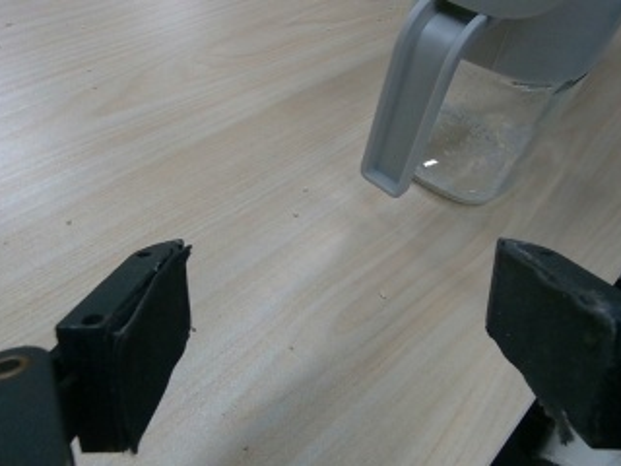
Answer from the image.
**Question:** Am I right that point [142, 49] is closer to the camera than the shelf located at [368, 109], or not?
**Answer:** not found

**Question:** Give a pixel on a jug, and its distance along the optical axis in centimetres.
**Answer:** [478, 107], 20.2 cm

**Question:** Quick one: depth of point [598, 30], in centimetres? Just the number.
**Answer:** 14.6

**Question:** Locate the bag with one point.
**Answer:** can't see any bag

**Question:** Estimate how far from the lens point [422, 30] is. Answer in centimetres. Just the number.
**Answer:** 13.9

